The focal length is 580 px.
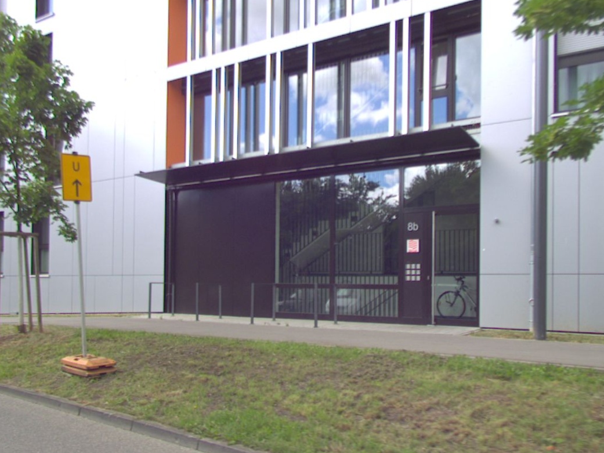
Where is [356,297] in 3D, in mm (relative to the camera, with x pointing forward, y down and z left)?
(15621, 1868, -1467)

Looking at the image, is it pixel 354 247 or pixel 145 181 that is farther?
pixel 354 247

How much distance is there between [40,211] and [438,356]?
30.3 ft

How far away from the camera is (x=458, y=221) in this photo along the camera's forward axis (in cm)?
1613

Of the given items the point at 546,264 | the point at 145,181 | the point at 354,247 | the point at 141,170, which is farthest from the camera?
the point at 354,247

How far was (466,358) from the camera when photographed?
22.1 ft

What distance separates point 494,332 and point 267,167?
6700mm

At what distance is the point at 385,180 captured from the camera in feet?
52.0

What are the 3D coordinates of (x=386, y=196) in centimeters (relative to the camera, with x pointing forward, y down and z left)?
(1435, -69, -207)

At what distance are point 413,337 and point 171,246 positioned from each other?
8.85m

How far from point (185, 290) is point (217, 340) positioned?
23.0 feet

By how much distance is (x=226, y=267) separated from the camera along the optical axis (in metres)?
14.7

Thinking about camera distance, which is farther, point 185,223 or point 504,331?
point 185,223

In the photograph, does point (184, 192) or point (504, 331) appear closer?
point (504, 331)

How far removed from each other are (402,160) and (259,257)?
4.20 meters

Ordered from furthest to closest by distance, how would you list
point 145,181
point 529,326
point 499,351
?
point 145,181 > point 529,326 > point 499,351

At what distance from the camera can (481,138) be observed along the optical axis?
11.3 m

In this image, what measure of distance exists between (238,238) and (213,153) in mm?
2324

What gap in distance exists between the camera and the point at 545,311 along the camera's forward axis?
1043cm

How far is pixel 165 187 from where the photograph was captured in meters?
16.0

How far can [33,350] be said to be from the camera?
9251 millimetres

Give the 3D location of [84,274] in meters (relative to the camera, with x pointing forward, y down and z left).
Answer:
(17.46, 1.41, 6.67)

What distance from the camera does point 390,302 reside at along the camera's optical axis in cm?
1498
